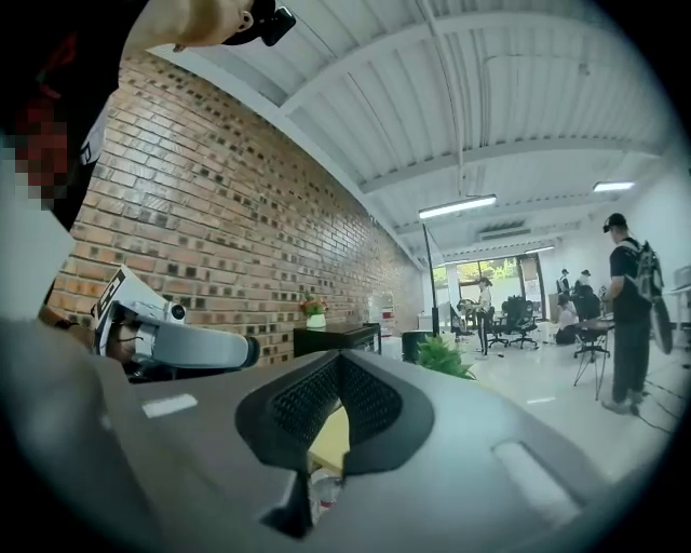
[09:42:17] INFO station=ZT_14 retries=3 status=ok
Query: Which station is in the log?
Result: The station in the log is ZT_14.
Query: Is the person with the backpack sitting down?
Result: No, the person with the backpack is standing.
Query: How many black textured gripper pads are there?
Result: Two
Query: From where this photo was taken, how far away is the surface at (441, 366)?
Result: 46.0 cm
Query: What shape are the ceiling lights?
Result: The ceiling lights are long, thin rectangles.
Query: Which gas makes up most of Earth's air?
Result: Nitrogen
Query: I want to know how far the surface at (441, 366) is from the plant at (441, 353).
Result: 4.5 cm
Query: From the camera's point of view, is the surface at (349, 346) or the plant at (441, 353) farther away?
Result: The surface at (349, 346)
